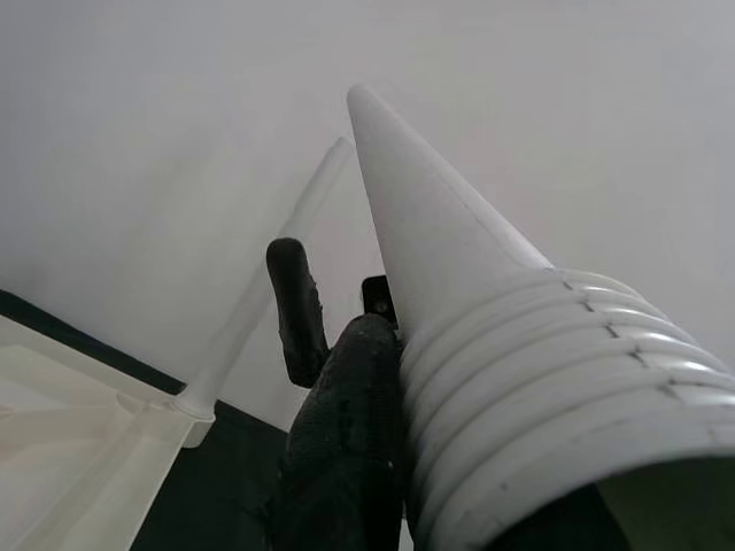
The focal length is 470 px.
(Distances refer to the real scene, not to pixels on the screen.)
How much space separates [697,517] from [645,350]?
24 millimetres

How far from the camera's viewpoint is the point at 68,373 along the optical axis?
1.607 feet

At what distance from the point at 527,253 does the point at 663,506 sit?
43mm

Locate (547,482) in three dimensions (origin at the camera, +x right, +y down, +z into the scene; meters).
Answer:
(0.023, 0.027, 0.062)

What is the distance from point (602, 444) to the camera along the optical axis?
0.061 m

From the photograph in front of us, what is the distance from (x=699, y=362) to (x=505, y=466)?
0.117ft

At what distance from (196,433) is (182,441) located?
0.196 feet

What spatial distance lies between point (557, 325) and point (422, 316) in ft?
0.072

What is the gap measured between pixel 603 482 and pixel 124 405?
19.83 inches

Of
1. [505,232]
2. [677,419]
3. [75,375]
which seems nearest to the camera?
[677,419]

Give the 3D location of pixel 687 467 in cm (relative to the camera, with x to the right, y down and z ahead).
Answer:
(4.4, 2.7, 6.7)

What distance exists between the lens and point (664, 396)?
64 millimetres

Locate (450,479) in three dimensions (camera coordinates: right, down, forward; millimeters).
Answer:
(12, 30, 72)

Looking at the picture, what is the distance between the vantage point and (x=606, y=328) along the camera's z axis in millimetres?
76

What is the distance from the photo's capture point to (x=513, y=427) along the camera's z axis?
0.069 m

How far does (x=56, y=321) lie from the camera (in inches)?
26.14

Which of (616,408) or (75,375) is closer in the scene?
(616,408)

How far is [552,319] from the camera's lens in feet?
0.254

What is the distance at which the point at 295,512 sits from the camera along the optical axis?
2.40 inches

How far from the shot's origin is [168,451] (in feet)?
1.356

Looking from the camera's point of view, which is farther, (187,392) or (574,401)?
(187,392)

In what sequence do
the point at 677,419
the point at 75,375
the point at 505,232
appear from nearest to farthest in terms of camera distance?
the point at 677,419 < the point at 505,232 < the point at 75,375

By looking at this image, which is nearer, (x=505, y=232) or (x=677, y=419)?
(x=677, y=419)
